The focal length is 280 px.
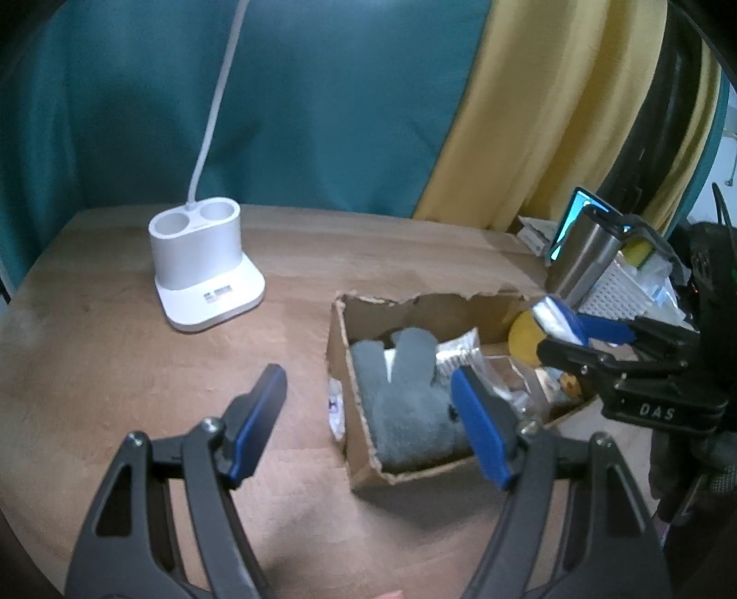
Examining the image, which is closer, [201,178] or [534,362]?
[534,362]

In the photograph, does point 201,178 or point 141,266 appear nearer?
point 141,266

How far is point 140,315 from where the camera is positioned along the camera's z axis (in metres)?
0.199

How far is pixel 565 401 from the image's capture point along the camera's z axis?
0.208m

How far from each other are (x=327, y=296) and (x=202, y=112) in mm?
289

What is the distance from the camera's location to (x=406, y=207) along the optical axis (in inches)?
17.67

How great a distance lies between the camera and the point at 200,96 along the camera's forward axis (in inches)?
9.22

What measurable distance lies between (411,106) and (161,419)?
0.434 metres

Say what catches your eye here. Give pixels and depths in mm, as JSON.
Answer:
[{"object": "counter", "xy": [138, 350], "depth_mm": 176}]

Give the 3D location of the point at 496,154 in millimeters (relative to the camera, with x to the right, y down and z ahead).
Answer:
(205, -232, 377)

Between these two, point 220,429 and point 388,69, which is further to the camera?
point 388,69

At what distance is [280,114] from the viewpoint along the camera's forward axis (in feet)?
0.940

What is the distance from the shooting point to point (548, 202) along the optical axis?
0.511 metres

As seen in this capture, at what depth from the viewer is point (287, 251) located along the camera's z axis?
0.322 meters

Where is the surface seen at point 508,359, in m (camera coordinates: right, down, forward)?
(0.113, 0.049, 0.206)

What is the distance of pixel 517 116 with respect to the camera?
1.046ft

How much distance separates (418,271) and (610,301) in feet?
1.045

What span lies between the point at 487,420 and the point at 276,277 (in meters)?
0.254
